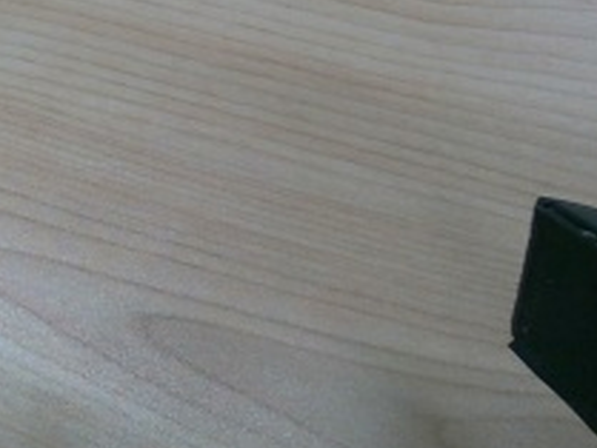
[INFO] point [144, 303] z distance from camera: 126 millimeters.
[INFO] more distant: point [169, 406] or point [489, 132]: Point [489, 132].
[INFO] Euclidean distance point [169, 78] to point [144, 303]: 62 millimeters.
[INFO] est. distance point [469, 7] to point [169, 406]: 136 millimeters.
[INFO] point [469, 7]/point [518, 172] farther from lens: Point [469, 7].
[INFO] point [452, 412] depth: 124 millimeters.
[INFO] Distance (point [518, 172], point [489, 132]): 12 millimeters.
